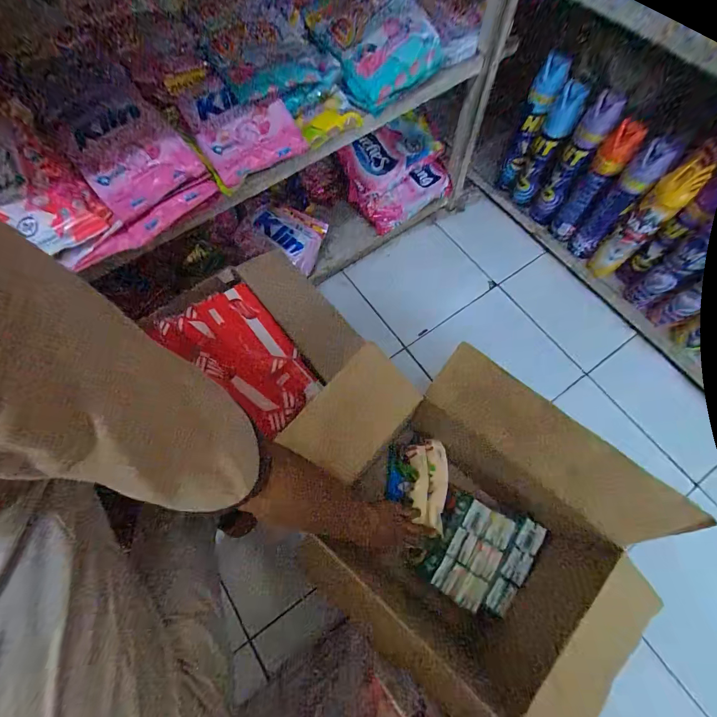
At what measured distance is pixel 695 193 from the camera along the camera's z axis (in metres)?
0.686

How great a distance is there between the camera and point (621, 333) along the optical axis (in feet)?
2.899

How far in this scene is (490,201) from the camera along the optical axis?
106.0cm

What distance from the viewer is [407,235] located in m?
1.024

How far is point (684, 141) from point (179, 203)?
90.1cm

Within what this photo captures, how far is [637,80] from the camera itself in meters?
0.656

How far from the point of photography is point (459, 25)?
0.677 meters

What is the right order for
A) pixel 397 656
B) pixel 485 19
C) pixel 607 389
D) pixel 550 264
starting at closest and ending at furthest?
pixel 397 656 < pixel 485 19 < pixel 607 389 < pixel 550 264

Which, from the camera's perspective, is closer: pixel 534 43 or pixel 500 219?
pixel 534 43

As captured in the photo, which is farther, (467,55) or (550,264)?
(550,264)

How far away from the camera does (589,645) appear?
1.613ft

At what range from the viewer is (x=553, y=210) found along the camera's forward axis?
960 mm

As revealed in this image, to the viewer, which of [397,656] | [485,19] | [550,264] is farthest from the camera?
[550,264]

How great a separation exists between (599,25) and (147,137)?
33.25 inches

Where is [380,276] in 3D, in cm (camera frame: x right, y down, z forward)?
(6.0, -22.6, 97.9)

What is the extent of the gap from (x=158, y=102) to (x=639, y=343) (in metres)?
1.165

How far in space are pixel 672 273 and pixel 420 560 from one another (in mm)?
810

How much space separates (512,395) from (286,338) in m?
0.401

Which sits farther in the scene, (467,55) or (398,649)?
(467,55)

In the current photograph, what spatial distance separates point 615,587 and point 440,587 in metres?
0.258

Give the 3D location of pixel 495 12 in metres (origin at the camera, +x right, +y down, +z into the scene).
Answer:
(0.263, -0.663, 0.680)

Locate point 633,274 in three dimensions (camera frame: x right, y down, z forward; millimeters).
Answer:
(666, -204, 860)

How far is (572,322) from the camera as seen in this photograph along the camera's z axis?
2.885ft
